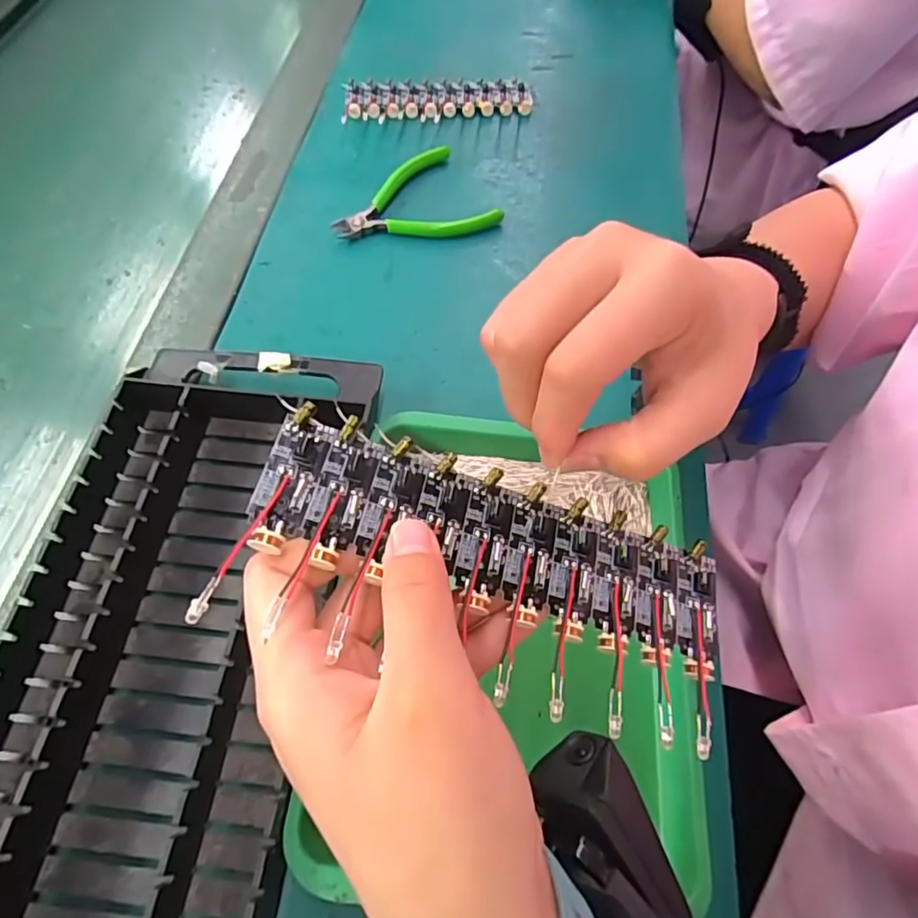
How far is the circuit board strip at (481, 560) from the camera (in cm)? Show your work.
Endpoints: (190, 600), (712, 740)
Physical size: about 16.3 cm
Size in the image = sqrt((712 - 190)^2 + (740 - 600)^2) = 540 px
Focal length: about 560 px
Distance from the camera = focal length * physical size / size in the image = 560 * 16.3 / 540 = 16.9 cm
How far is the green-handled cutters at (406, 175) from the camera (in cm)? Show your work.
Endpoints: (333, 223), (501, 222)
Physical size: about 12.2 cm
Size in the image = sqrt((501 - 333)^2 + (223 - 222)^2) = 168 px
Distance from the camera = focal length * physical size / size in the image = 560 * 12.2 / 168 = 40.7 cm
